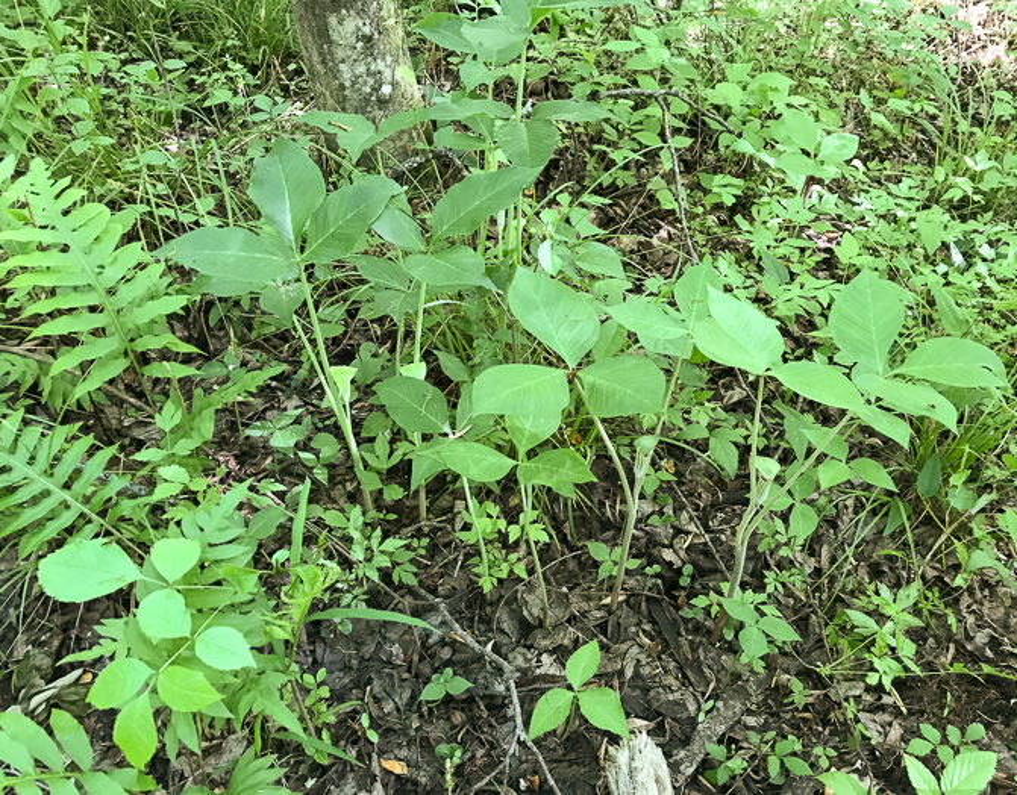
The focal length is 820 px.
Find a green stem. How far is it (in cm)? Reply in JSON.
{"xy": [766, 509], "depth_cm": 109.5}
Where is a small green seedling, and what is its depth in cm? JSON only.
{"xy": [587, 698], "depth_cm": 103.3}
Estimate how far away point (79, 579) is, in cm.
81.0
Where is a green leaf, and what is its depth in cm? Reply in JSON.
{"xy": [234, 259], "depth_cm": 103.7}
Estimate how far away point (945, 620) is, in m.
1.33
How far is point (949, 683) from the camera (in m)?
1.26
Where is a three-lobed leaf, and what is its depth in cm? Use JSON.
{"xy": [287, 190], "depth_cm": 106.0}
